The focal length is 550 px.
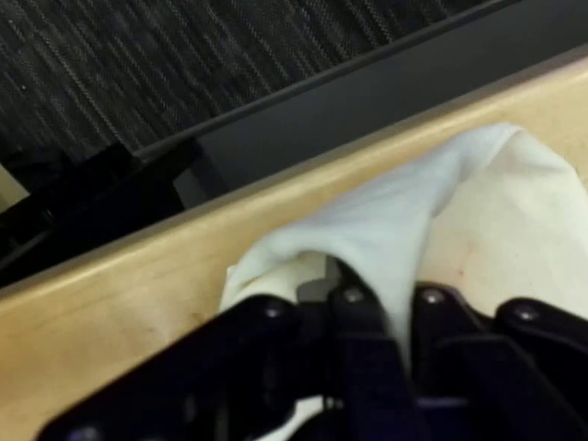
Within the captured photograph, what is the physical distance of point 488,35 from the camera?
1.124 metres

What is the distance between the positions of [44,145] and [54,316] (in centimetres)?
111.8

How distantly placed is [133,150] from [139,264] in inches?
41.17

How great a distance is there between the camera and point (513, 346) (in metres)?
0.104

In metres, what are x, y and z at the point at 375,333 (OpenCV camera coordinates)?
(0.015, 0.022, 0.107)

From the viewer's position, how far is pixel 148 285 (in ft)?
0.908

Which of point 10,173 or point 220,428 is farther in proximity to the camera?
point 10,173

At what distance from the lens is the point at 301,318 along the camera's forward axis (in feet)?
0.410

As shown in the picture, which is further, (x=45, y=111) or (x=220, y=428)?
(x=45, y=111)

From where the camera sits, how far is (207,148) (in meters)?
1.242

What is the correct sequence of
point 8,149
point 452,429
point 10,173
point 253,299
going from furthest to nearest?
point 8,149 → point 10,173 → point 253,299 → point 452,429

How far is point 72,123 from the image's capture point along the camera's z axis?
4.110 ft

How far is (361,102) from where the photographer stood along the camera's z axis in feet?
3.881

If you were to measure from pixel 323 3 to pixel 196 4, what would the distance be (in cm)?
26.6

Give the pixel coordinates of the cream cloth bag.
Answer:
[534,240]

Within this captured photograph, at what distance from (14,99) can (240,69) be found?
538 mm

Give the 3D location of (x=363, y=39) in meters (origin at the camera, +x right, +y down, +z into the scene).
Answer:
(0.143, -0.376, 1.150)

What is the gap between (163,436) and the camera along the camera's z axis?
0.085 metres
